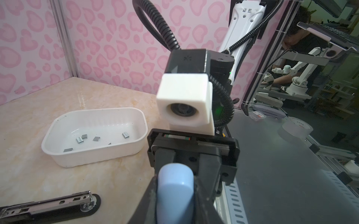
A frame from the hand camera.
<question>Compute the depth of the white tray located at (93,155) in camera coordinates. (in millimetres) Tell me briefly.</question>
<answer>The white tray located at (93,155) sits about 314mm away.</answer>
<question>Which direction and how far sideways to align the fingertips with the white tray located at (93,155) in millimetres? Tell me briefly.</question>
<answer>My estimate is 201mm to the left.</answer>
